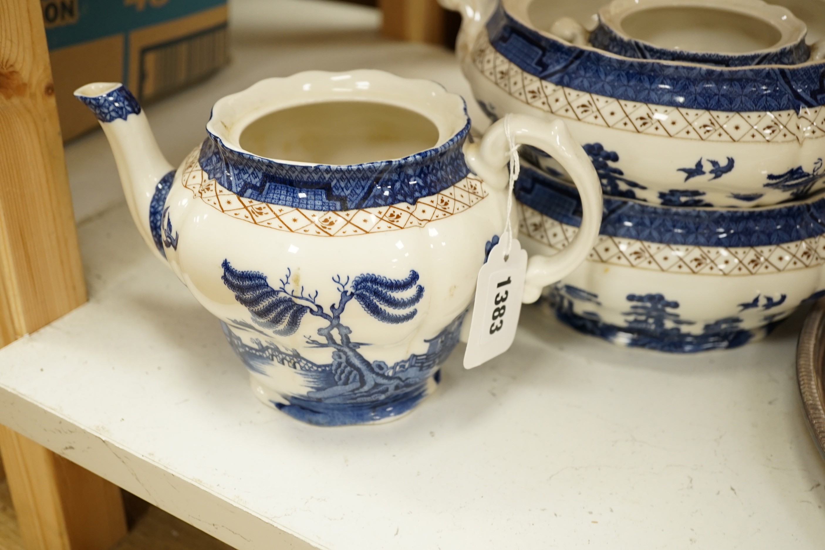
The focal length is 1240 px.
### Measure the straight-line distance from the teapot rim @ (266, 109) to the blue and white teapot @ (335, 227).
Straight line: 10.0 cm.

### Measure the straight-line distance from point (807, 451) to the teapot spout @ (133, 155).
Straight line: 34.1 cm.

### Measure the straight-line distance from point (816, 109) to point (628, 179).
Straight line: 8.9 cm.

